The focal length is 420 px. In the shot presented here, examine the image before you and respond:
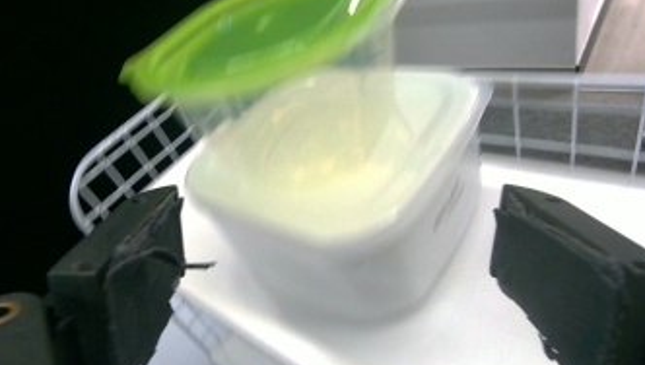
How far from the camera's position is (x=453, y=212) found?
0.19 m

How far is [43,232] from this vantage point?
1.03m

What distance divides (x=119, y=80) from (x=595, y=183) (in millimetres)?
1129

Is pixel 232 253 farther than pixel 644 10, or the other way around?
pixel 644 10

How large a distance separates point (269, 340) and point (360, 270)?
0.06 meters

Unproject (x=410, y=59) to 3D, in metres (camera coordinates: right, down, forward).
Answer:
(0.402, -0.564, 1.956)

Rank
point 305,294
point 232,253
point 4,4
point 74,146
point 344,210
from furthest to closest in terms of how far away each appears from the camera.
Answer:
point 74,146, point 4,4, point 232,253, point 305,294, point 344,210

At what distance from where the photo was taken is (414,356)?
17.1 centimetres

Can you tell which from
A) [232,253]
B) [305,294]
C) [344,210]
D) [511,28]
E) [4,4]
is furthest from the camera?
[511,28]

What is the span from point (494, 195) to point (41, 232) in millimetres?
1140

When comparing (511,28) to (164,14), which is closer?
(164,14)

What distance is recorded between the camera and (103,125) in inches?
42.59

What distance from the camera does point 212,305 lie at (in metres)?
0.23

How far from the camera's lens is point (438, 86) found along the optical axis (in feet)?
0.68

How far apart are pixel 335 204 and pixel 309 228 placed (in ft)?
0.05

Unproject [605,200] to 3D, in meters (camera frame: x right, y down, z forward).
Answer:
(0.134, 0.009, 0.206)

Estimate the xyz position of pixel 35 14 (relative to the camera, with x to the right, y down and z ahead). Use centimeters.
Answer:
(-65.2, -38.3, 92.7)

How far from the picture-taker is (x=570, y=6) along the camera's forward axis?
146.9 cm

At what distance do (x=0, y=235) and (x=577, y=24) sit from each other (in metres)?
1.86

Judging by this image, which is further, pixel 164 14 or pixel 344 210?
pixel 164 14

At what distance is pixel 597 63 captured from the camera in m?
1.63

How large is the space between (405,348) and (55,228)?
113.2 cm

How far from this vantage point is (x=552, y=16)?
4.982 ft
